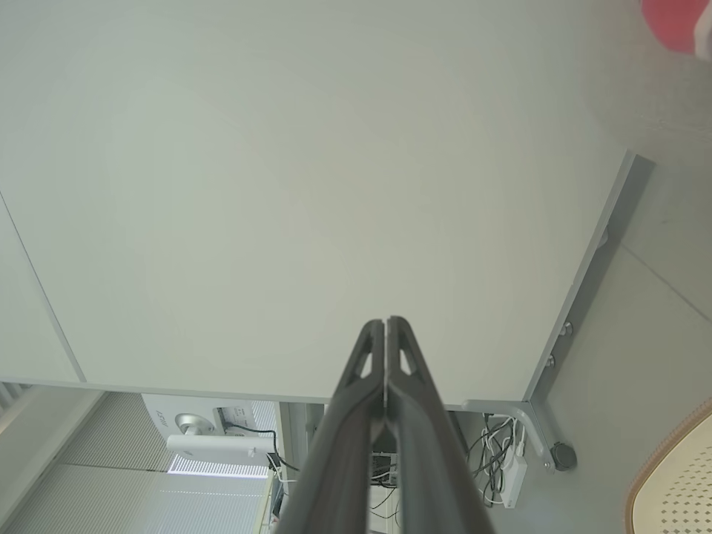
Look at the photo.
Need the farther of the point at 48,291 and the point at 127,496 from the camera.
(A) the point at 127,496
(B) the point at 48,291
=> A
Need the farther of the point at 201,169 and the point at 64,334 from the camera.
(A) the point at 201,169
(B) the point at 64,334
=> B
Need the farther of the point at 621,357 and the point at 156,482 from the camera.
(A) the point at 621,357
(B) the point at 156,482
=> B
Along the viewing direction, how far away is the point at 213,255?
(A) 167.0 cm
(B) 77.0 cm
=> B
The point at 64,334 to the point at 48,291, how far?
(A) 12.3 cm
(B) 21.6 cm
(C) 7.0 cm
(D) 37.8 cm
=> A
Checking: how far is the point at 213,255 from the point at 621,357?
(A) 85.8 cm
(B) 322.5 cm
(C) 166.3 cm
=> A
